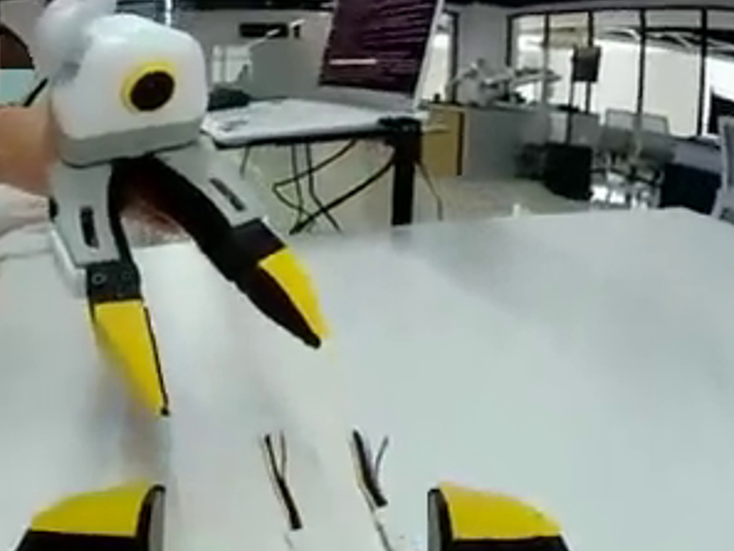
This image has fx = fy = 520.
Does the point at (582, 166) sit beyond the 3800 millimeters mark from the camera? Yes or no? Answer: yes
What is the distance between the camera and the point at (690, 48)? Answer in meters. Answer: Roughly 4.825 meters.
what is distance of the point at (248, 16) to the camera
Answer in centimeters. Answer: It's about 526.0 centimeters away.
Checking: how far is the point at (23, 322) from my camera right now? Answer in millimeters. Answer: The point at (23, 322) sits about 377 millimeters away.
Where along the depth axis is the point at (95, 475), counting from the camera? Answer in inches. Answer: 9.1 inches.
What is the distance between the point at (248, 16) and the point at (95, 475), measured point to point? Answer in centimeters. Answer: Just about 598.7 centimeters.
